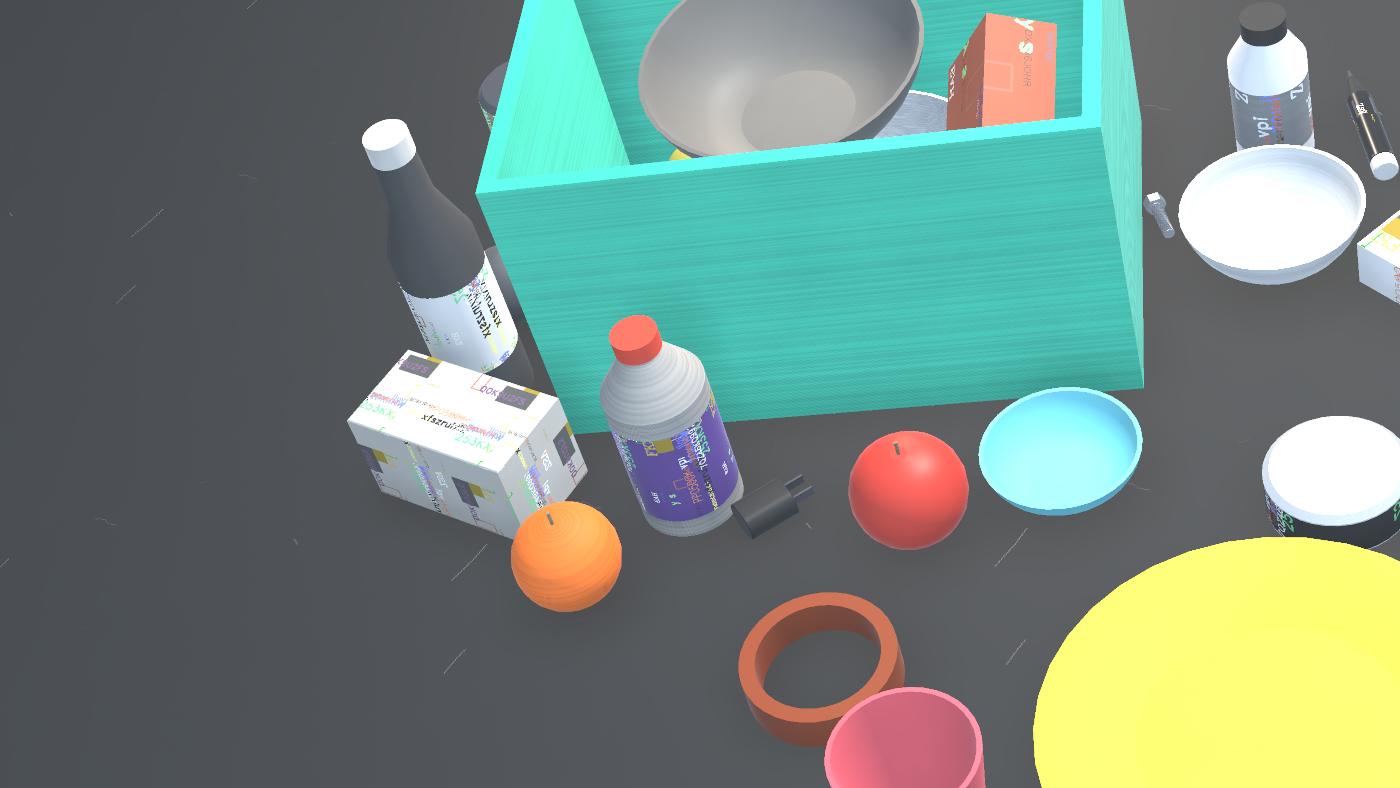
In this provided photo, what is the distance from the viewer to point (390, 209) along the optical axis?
1.606 m

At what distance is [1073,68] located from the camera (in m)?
1.722

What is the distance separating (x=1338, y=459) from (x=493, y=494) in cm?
52.2

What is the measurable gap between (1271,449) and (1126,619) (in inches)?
5.48

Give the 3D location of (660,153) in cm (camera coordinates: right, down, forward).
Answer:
(-2.9, -17.5, 182.2)

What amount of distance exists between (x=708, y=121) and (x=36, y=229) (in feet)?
2.101

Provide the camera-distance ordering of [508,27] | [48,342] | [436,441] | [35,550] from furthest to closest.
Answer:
[508,27] > [48,342] > [35,550] > [436,441]

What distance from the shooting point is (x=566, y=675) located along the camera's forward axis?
153.7 centimetres

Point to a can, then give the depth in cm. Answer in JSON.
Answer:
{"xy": [1334, 481], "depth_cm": 145.4}

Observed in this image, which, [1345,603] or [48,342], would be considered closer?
[1345,603]

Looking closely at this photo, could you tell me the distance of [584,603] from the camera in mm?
1546

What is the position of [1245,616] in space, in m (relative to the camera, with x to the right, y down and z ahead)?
(0.313, 0.128, 1.438)

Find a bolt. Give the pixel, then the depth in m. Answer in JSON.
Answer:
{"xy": [1159, 213], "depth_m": 1.678}

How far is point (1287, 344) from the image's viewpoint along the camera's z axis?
1.583m

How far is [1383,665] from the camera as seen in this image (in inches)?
54.93

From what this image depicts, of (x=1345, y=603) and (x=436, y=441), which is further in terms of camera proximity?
(x=436, y=441)

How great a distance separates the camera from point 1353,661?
140.2 cm

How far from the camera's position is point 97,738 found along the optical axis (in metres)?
1.594

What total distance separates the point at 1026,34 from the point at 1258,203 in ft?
0.734
